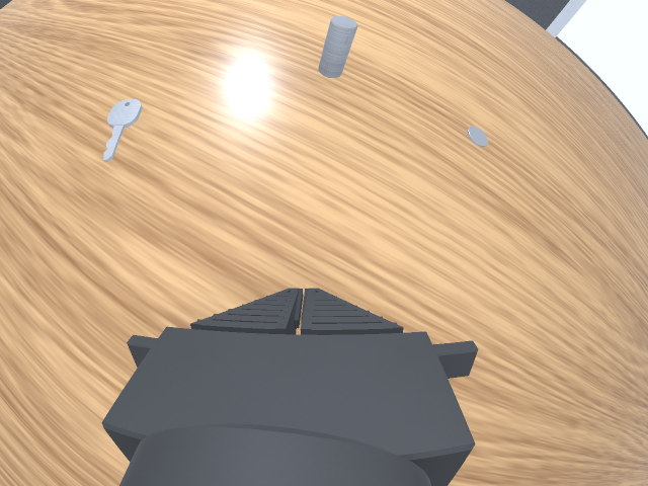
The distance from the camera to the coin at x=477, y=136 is 0.207 m.
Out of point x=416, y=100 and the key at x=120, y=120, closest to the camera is the key at x=120, y=120.
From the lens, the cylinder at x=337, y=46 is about 0.169 m away.
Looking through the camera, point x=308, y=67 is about 0.197 m away.
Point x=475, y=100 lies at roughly 0.228 m from the camera.
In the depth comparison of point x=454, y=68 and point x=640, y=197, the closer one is point x=454, y=68.
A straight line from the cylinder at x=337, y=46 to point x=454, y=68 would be 0.143 m long.
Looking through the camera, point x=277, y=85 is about 0.185 m away.
